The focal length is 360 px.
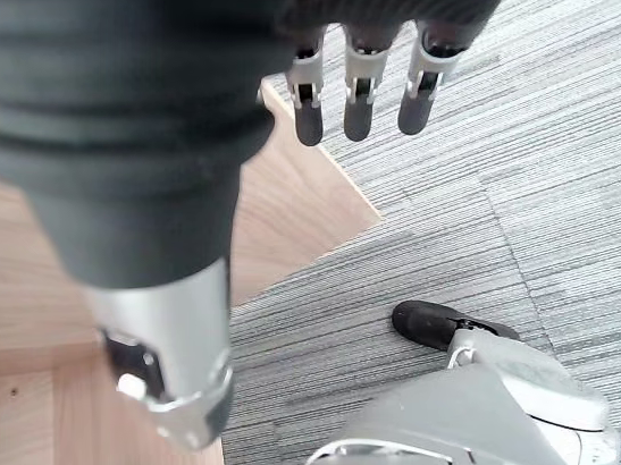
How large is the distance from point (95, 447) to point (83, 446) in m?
0.025

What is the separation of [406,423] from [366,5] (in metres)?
0.140

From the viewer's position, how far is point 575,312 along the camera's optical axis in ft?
1.823

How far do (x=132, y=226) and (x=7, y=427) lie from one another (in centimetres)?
60.7

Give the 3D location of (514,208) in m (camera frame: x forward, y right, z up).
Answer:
(0.609, 0.334, 0.040)

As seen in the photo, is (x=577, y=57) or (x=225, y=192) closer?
(x=225, y=192)

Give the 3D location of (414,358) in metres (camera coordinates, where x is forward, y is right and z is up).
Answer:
(0.599, 0.171, -0.209)

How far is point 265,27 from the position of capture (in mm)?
54

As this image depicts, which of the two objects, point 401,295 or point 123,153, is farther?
point 401,295

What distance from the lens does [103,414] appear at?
48.0 centimetres

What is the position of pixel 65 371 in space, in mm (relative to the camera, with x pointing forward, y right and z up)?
(522, -369, -210)

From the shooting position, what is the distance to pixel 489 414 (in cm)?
16.2

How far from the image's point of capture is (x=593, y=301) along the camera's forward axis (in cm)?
55.2

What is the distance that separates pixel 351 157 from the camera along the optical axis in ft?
2.392

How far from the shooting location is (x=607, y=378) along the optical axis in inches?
20.72

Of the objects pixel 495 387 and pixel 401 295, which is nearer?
pixel 495 387

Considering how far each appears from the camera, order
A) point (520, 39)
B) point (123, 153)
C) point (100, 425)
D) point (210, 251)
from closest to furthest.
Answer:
point (123, 153) → point (210, 251) → point (100, 425) → point (520, 39)

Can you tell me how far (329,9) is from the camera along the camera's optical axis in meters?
0.072

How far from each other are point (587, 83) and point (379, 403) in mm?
695

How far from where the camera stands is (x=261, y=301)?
2.341 feet

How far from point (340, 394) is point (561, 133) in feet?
1.870

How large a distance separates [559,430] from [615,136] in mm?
547

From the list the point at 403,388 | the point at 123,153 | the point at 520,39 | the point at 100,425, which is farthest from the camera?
the point at 520,39
